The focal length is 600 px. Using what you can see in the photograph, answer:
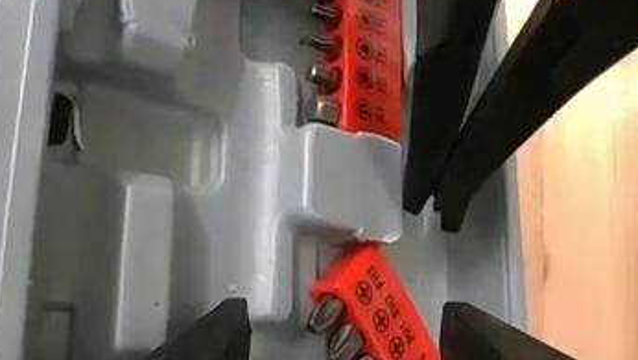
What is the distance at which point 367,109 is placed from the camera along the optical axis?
138mm

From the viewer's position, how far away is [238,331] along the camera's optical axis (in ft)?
0.305

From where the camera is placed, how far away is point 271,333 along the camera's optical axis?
119 mm

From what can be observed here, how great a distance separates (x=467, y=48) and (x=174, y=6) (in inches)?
2.11

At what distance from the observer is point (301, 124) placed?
0.435 ft

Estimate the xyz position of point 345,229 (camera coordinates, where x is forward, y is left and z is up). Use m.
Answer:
(0.126, -0.005, -0.011)

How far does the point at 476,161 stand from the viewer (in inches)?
4.78

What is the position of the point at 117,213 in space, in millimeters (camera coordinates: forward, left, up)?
(102, 35, -6)

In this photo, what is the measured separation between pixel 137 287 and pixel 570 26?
85mm

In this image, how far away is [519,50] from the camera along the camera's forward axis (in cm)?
10.9

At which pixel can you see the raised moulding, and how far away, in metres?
[347, 183], 0.127 metres

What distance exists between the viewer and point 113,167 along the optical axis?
0.356ft

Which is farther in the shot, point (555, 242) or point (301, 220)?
point (555, 242)

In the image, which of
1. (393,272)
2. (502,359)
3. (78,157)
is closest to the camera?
(502,359)

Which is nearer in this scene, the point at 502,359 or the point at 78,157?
the point at 502,359

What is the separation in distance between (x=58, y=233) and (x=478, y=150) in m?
0.080

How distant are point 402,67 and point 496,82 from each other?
3.8 cm

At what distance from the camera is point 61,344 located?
0.093 m
